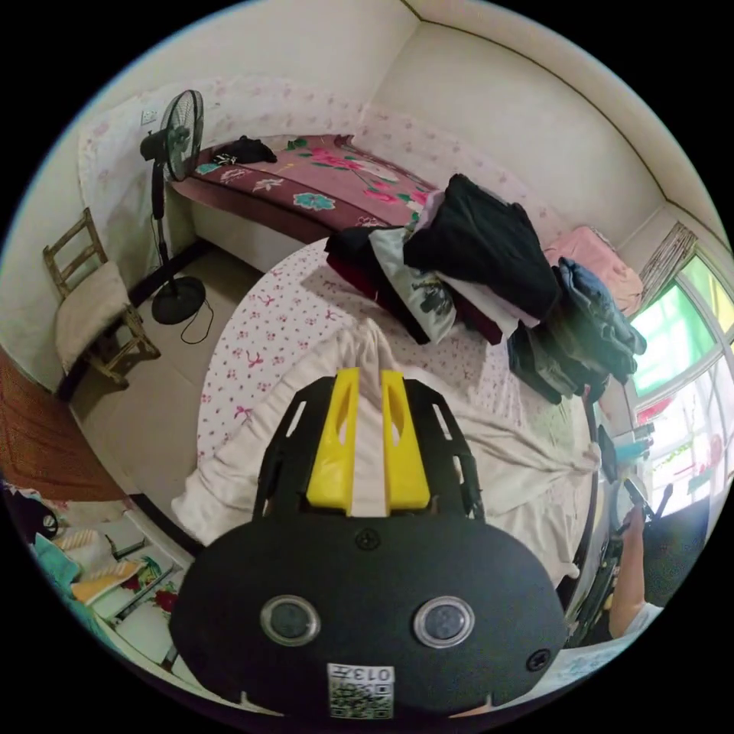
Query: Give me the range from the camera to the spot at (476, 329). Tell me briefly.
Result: About 45.6 centimeters from the camera.
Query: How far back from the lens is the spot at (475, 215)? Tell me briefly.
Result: About 24.9 centimeters from the camera.
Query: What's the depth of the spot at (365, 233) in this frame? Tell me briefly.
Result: Approximately 30.6 centimeters.
